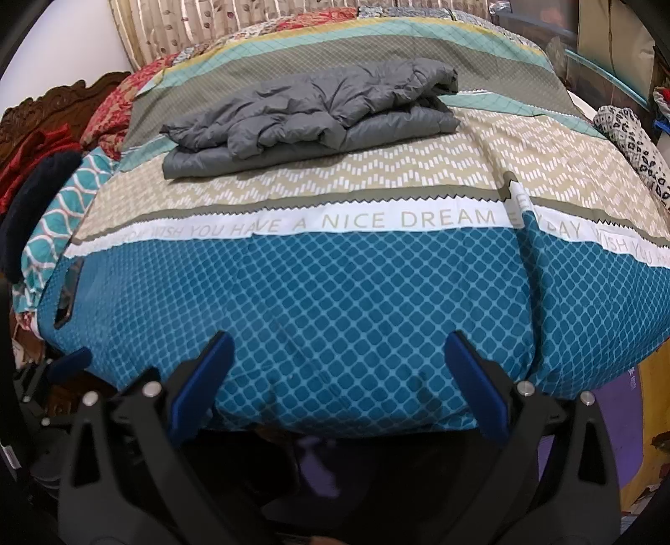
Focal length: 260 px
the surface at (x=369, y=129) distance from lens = 31 cm
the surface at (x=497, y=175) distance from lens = 25 cm
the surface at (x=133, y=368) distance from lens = 20 cm
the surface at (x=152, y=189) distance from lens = 41 cm
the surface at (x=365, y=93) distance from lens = 30 cm
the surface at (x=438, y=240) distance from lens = 23 cm
